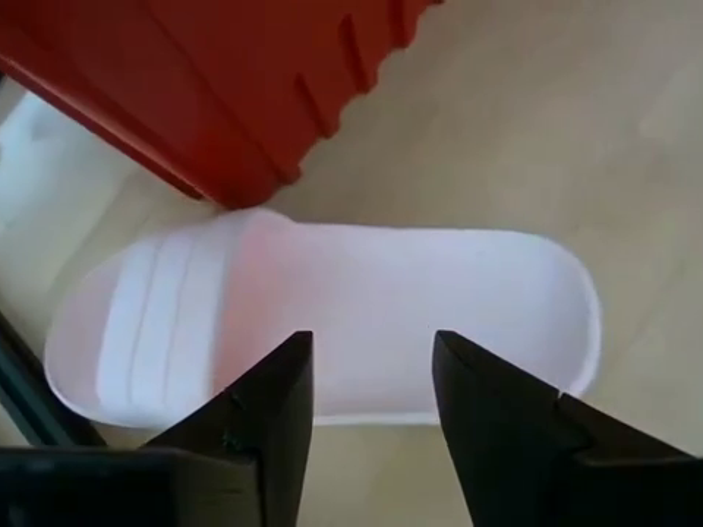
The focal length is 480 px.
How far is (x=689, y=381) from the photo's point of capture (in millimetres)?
194

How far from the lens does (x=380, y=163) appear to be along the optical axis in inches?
9.62

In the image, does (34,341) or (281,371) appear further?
(34,341)

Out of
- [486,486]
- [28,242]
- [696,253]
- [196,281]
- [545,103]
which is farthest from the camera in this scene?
[28,242]

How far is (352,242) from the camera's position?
0.690 ft

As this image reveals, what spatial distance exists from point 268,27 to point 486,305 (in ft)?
0.43

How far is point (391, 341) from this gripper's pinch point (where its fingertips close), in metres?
0.09

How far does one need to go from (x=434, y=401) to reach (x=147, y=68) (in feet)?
0.42

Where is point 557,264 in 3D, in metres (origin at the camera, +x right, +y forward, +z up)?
(0.078, 0.187, 0.000)

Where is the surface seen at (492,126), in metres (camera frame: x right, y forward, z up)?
(0.068, 0.237, 0.067)

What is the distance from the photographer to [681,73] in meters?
0.23

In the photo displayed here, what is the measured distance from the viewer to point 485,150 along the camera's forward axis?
0.771 ft

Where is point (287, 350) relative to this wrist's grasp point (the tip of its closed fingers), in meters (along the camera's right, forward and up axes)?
(-0.014, -0.021, 0.004)

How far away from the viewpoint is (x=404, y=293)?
0.657 ft

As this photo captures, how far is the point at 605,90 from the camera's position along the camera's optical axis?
0.23 m

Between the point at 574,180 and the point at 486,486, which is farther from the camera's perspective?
the point at 574,180

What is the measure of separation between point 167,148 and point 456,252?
0.12 meters

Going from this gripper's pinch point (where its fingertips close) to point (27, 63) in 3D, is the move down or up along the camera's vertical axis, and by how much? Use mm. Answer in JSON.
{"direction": "up", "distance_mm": 72}

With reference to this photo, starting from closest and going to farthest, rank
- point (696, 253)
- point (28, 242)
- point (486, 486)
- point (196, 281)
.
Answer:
1. point (486, 486)
2. point (196, 281)
3. point (696, 253)
4. point (28, 242)

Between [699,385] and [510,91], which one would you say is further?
[510,91]

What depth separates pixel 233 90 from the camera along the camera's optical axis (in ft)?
0.57

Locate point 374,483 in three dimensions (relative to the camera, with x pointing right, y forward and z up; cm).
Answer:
(0.9, 20.6, -9.6)

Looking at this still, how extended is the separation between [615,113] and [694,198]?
5.0cm

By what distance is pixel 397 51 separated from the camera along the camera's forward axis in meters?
0.26

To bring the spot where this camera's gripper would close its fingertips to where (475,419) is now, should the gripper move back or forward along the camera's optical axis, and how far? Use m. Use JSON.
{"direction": "back", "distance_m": 0.042}

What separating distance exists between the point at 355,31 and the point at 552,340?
0.15m

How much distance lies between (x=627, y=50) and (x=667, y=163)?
6.0cm
